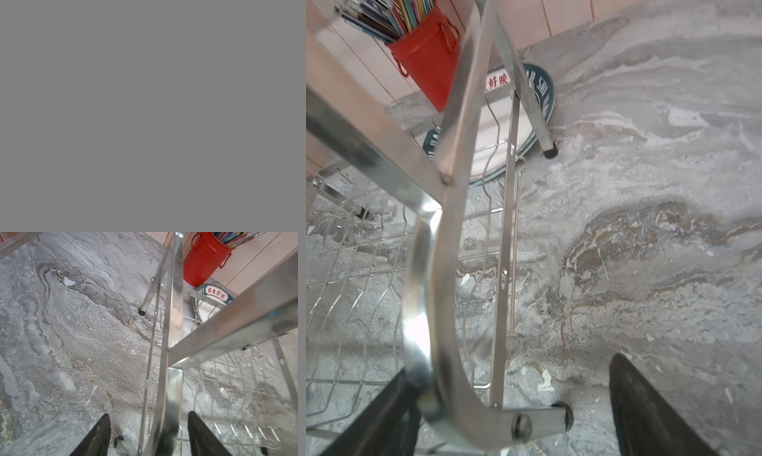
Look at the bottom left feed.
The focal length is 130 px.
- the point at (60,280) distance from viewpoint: 24.3 centimetres
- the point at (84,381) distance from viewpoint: 19.2 centimetres
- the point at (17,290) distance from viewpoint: 20.9 centimetres
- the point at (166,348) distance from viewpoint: 8.9 centimetres
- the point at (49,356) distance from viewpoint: 18.8 centimetres
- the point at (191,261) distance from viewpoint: 35.5 centimetres
